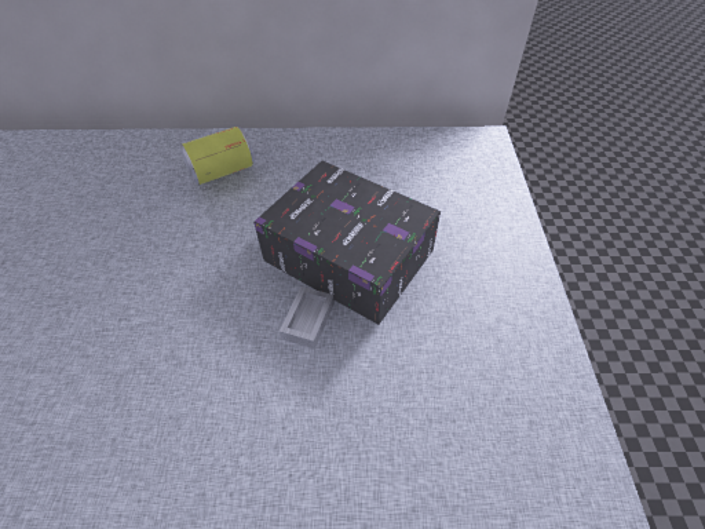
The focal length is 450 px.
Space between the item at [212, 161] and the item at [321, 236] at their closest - 150 mm
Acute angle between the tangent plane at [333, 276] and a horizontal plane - 90°
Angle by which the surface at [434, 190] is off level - 0°
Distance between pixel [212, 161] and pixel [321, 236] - 288 mm
